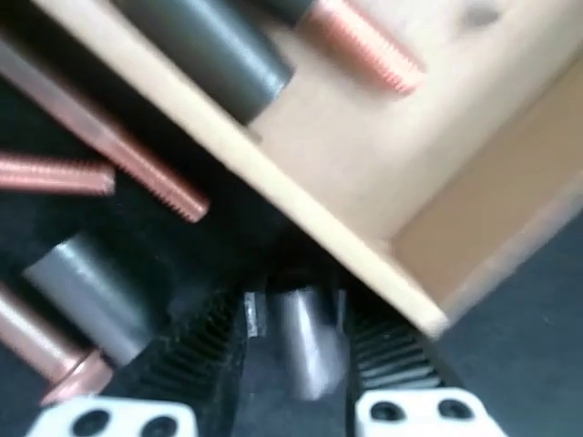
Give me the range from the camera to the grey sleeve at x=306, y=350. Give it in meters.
Approx. 0.111 meters

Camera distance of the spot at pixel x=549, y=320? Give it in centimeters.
Approx. 14.5 centimeters

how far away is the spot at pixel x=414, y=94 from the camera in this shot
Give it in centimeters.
Approx. 11.5 centimeters

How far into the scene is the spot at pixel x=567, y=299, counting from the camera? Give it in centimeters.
Approx. 14.4 centimeters

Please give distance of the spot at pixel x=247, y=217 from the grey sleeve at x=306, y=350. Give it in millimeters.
Approx. 41 millimeters

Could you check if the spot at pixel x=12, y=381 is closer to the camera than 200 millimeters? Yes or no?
Yes

